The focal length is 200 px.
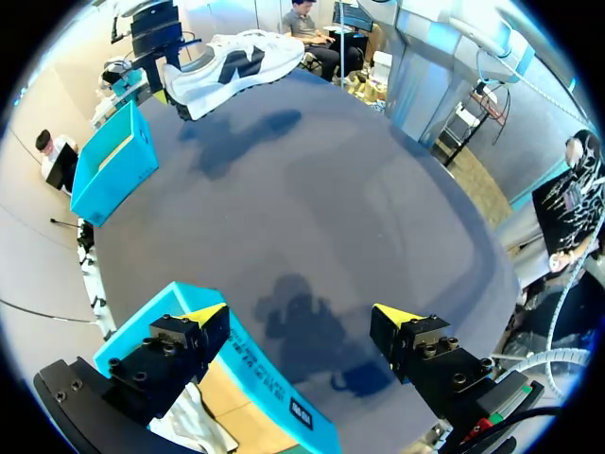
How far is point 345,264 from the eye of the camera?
36.4 cm

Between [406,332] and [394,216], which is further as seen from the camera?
[394,216]

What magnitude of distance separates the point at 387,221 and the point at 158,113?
920 mm

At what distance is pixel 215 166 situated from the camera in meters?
0.444

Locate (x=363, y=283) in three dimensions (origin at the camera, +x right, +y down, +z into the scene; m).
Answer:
(0.116, 0.096, 0.352)

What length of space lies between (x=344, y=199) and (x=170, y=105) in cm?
80.0

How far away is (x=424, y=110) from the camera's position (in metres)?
0.613

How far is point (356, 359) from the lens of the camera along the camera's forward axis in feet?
0.990

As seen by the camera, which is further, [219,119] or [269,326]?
[219,119]

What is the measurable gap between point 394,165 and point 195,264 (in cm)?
51.2

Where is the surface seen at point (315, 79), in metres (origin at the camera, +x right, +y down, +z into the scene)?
(0.053, -0.565, 0.587)

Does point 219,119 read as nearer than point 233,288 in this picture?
No

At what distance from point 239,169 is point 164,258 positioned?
27.0 cm

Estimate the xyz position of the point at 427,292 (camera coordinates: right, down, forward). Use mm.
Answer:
(263, 126, 341)

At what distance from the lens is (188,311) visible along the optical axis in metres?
0.200

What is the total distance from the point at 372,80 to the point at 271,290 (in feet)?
6.909

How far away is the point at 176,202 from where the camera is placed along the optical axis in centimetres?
41.2

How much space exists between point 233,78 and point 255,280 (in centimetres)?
36.6

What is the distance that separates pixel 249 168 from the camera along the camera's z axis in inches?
17.29

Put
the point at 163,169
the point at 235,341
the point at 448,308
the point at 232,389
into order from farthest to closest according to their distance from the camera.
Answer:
1. the point at 163,169
2. the point at 448,308
3. the point at 232,389
4. the point at 235,341

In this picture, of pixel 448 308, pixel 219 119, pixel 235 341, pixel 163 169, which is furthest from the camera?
pixel 219 119

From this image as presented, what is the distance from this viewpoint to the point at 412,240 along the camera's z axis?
1.242 feet

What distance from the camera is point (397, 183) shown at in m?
0.425
